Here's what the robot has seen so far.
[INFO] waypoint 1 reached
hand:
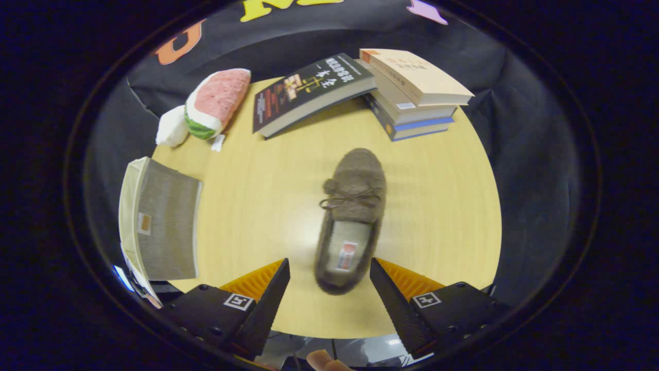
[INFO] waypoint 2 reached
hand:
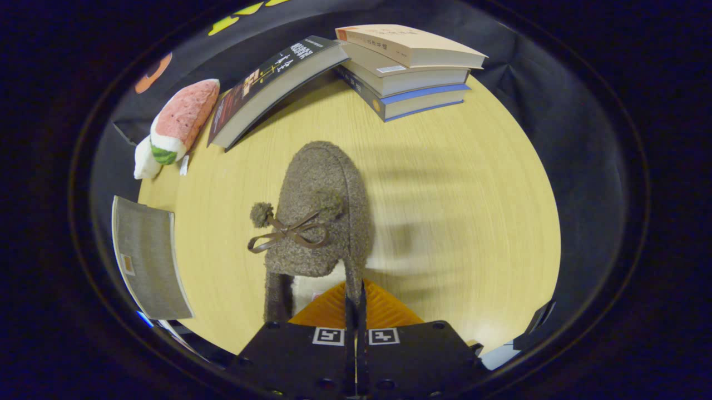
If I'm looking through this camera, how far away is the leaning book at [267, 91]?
17.1 cm.

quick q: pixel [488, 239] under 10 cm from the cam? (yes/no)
No.

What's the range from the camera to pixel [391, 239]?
17.6 cm.

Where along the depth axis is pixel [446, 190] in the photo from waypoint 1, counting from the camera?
26.6 cm.

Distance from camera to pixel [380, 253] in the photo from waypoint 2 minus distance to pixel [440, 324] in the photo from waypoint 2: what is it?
11.1 cm.

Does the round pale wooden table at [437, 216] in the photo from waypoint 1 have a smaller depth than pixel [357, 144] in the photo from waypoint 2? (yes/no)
No.

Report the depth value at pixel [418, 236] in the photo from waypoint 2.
17.6 cm.

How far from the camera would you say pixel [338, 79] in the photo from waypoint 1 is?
24.3 cm.

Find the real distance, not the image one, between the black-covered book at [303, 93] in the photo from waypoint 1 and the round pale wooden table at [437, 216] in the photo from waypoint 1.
36.4 cm.

